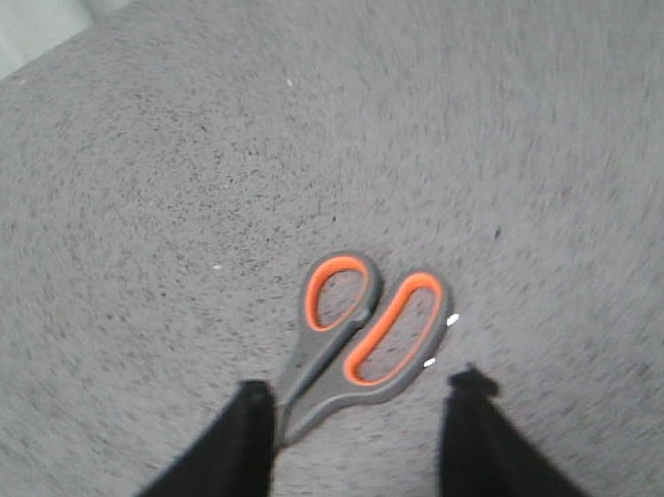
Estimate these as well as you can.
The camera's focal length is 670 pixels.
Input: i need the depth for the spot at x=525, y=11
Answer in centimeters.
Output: 42.1
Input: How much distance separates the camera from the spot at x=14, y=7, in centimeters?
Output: 49.5
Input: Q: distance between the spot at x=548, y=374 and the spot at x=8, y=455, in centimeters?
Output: 26.2
